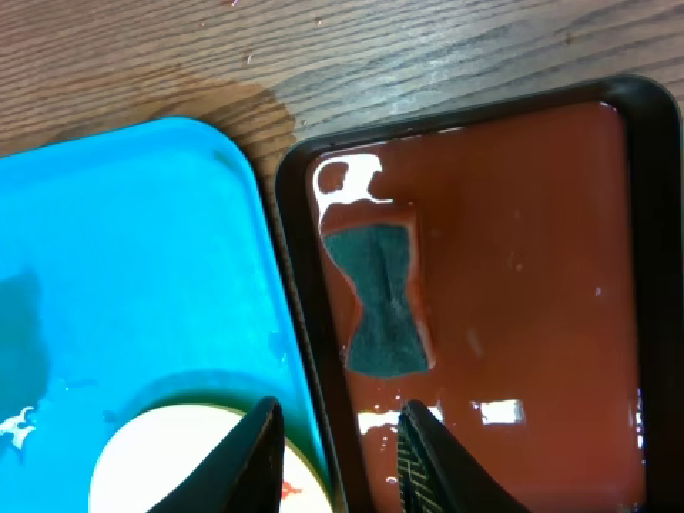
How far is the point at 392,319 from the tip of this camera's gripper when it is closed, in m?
0.160

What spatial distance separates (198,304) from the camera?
0.302 metres

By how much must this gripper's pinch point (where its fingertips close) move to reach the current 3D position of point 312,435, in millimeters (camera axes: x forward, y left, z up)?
(208, 18, -83)

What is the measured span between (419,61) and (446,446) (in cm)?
22.1

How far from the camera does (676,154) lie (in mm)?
203

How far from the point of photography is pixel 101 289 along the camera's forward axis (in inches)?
12.26

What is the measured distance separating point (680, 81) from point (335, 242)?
190 millimetres

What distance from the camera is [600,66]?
233 millimetres

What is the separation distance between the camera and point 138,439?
324 mm

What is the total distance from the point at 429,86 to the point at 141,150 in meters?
0.174

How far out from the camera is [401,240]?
23.9 centimetres

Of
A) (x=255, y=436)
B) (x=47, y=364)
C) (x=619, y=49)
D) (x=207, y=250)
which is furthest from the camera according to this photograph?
(x=47, y=364)

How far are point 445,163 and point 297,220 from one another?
0.087m

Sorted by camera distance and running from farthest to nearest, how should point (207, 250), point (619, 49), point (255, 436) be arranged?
point (207, 250) > point (619, 49) > point (255, 436)

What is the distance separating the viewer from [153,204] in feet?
0.951

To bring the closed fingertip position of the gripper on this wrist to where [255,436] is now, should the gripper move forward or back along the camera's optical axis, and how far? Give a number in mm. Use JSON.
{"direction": "back", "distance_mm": 19}

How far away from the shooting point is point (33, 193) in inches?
11.88

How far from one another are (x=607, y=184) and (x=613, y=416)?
0.139m

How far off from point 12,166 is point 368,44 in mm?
236

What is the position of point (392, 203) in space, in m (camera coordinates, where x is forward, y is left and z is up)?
(0.264, -0.029, 0.030)

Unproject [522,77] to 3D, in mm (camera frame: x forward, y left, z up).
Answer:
(240, -94, 93)

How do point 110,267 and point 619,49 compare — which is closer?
point 619,49

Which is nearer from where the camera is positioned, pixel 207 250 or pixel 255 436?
pixel 255 436

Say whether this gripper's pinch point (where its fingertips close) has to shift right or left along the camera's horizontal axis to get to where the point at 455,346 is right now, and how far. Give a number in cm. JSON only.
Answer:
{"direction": "right", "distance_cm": 6.9}

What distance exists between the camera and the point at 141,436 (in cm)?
32.3

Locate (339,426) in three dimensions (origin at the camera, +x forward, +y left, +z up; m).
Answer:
(0.296, 0.001, -0.109)

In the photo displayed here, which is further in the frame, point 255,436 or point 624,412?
point 624,412
